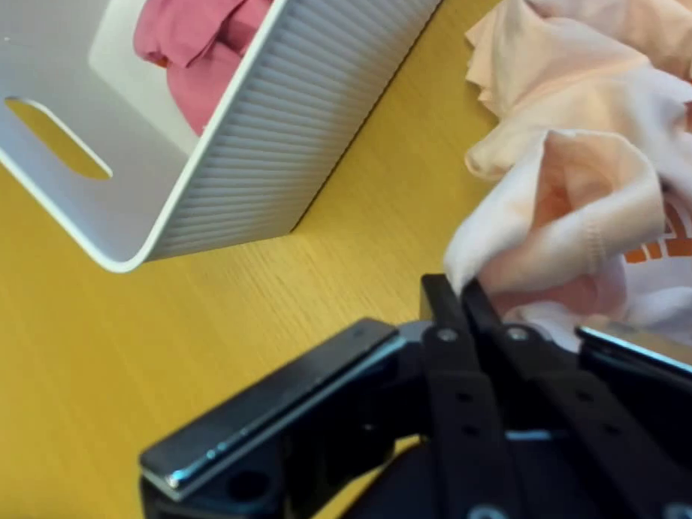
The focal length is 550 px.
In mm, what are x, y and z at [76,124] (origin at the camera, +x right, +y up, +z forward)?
(-199, 100, 413)

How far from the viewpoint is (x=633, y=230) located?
0.164m

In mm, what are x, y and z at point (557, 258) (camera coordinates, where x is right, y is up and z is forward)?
(65, 0, 167)

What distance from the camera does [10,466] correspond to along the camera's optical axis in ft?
2.013

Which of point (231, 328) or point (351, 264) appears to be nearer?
point (351, 264)

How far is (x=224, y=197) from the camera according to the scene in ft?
1.004

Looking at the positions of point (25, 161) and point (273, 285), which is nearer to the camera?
point (25, 161)

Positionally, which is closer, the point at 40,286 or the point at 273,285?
the point at 273,285

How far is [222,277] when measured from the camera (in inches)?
18.19

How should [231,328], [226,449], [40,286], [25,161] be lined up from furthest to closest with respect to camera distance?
[40,286], [231,328], [25,161], [226,449]

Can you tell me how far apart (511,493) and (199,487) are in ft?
0.149

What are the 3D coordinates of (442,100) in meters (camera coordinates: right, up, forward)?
(0.064, 0.106, 0.366)

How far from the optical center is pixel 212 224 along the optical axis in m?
0.318

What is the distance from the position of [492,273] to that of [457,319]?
0.042m

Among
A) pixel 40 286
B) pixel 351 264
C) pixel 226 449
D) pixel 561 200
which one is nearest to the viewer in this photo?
pixel 226 449

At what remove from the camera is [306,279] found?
42.4 cm

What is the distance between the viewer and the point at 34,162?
34.1cm

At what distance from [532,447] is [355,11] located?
247mm

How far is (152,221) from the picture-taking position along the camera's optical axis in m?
0.354

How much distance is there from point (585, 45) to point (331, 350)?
0.227 meters

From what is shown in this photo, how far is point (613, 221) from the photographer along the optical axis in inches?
6.43

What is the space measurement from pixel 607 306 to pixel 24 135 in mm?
357

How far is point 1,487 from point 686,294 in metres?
0.695
